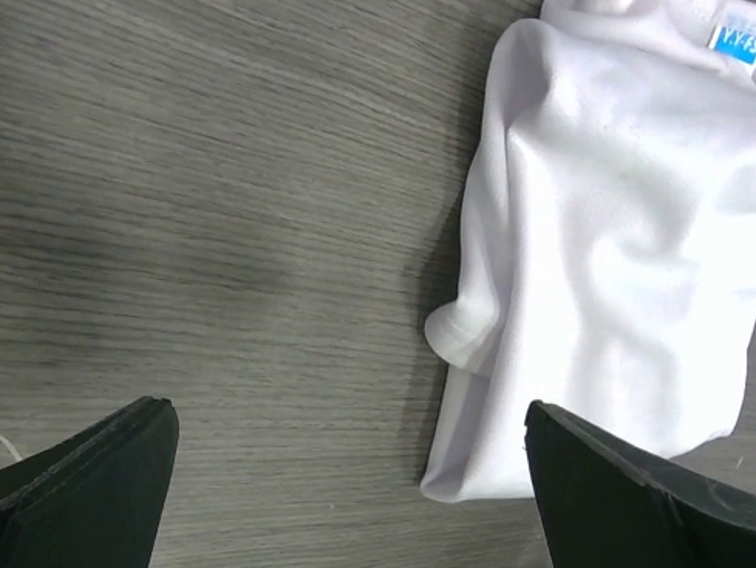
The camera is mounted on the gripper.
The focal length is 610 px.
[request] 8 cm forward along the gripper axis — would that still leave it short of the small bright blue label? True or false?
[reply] true
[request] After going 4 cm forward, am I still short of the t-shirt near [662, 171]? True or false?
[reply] true
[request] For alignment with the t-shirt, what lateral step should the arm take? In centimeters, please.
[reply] right by 9.8 cm
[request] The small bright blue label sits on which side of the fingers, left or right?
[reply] right
